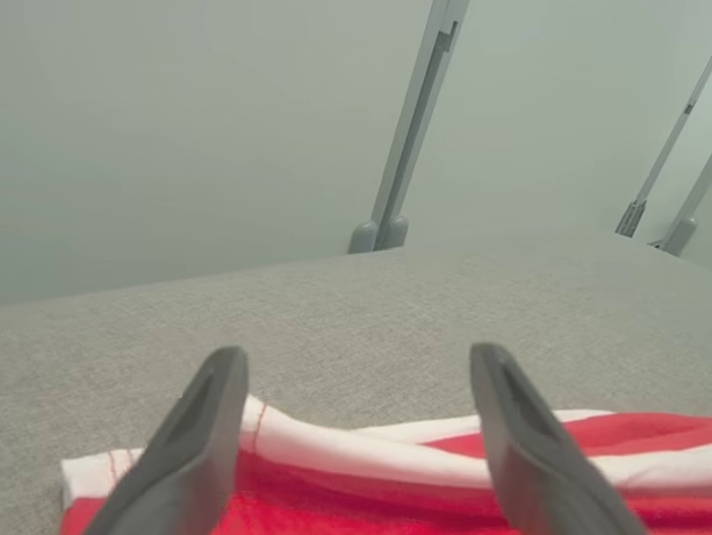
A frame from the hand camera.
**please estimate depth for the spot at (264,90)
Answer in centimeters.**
59.5 cm.

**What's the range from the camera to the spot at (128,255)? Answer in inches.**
22.7 in.

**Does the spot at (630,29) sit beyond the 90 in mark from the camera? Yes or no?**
No.

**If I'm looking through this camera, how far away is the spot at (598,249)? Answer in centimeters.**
54.6 cm.

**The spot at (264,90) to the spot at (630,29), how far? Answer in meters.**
0.710 m.

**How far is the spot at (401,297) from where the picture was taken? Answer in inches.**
13.3 in.

